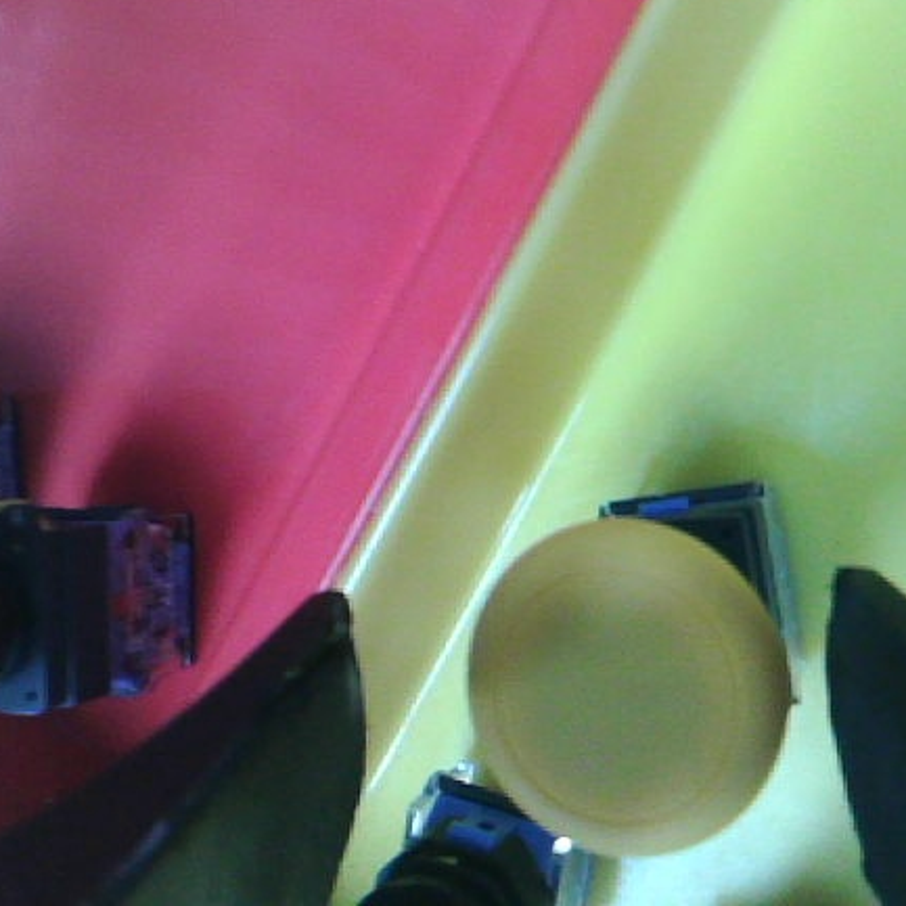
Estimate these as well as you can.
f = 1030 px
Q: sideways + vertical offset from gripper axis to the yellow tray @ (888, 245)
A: 0.051 meters to the right, 0.028 meters up.
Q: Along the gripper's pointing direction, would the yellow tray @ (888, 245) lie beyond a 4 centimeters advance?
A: Yes.
